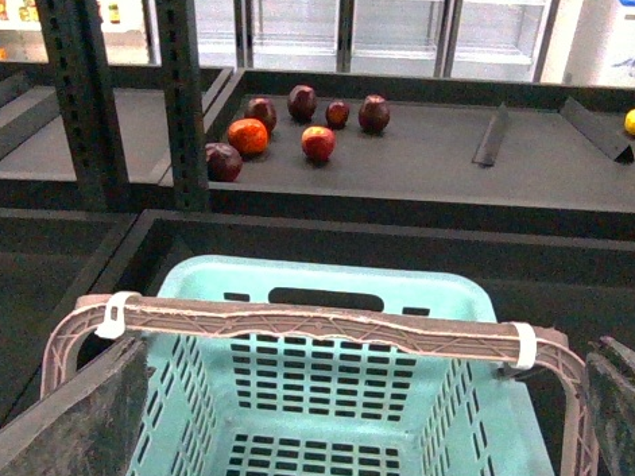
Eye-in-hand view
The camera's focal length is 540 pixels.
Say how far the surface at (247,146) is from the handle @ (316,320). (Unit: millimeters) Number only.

934

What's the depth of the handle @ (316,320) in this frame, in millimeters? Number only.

269

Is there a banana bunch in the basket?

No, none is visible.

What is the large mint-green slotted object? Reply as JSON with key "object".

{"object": "basket"}

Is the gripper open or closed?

The gripper is open.

